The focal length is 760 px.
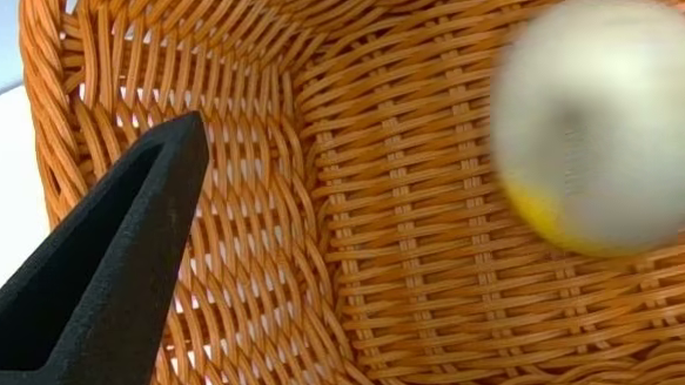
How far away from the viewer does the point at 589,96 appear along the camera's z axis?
181 millimetres

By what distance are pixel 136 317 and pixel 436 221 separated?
0.15m

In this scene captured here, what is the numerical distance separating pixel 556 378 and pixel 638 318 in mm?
29

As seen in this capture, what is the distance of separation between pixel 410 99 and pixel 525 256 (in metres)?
0.06

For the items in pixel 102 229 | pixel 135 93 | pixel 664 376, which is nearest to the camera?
pixel 102 229

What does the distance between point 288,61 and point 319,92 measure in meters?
0.01

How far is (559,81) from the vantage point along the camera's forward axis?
18.6 cm

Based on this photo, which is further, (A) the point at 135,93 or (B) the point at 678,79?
(A) the point at 135,93

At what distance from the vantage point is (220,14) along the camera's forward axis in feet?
0.76

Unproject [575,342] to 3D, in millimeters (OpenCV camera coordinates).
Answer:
(68, 44, 217)

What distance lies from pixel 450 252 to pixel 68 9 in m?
0.13

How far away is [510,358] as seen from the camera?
0.740ft

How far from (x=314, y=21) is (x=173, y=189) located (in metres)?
0.15

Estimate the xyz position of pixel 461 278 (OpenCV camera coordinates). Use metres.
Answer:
(0.037, 0.026, 0.233)

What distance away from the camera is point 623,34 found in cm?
18.0

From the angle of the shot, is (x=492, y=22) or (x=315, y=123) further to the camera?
(x=315, y=123)

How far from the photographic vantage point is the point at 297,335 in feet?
0.79

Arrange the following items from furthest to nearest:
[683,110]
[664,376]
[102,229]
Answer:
1. [664,376]
2. [683,110]
3. [102,229]

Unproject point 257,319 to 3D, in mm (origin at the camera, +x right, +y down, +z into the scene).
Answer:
(-24, 38, 232)

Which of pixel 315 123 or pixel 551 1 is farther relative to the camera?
pixel 315 123

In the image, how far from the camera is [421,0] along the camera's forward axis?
9.35 inches

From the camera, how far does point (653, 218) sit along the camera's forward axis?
0.596ft

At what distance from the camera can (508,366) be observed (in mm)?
226
